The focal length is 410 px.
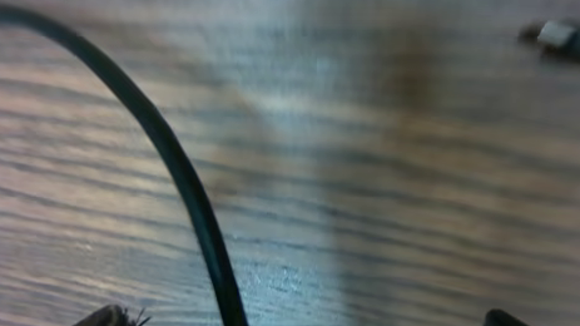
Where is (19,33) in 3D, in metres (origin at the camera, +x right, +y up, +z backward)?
(-0.073, 0.035, -0.115)

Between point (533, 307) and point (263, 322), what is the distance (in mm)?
83

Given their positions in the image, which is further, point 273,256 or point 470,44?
point 273,256

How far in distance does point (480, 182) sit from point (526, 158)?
1.3 cm

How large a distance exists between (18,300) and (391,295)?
129 mm

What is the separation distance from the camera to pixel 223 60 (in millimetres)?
108

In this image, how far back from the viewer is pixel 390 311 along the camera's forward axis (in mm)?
122

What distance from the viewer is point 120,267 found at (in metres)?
0.134

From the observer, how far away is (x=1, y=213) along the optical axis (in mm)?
135

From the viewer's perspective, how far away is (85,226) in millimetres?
131

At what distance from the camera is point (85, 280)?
0.138 metres

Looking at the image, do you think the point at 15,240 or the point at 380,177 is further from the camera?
the point at 15,240

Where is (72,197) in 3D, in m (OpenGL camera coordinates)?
(-0.067, -0.011, -0.129)

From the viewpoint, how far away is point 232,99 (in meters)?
0.111

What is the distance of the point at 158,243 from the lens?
0.422ft

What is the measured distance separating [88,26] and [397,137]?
0.087 meters

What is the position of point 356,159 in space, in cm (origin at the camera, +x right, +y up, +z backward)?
(1.8, 0.1, -11.0)

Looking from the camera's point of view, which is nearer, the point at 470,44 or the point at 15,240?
the point at 470,44

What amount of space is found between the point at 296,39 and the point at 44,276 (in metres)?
0.115

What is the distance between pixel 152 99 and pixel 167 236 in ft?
0.138

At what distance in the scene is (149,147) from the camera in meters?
0.119
